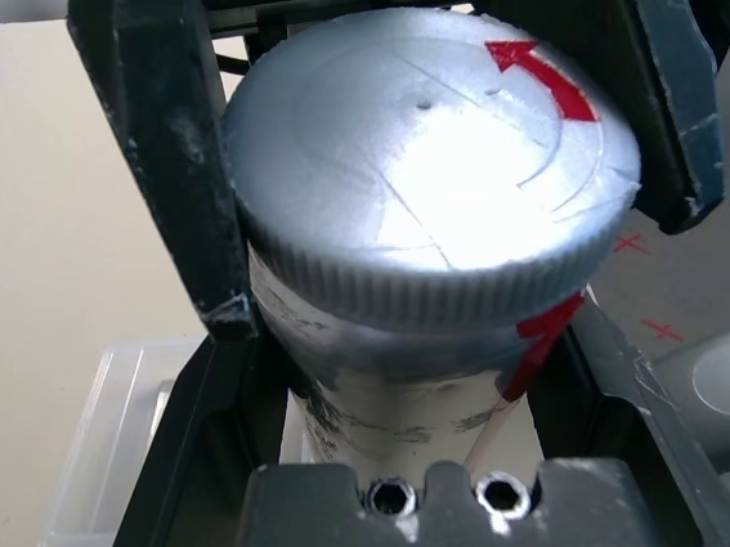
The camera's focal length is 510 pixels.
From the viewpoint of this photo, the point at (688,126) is 0.073 m away.
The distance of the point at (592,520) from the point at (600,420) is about 0.029 m.
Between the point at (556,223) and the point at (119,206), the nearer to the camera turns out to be the point at (556,223).
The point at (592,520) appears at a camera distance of 0.064 m.
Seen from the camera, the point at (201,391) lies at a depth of 0.091 m.
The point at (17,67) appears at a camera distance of 0.518 m.
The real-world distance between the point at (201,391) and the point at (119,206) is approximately 0.332 m.
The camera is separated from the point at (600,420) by 0.089 m.
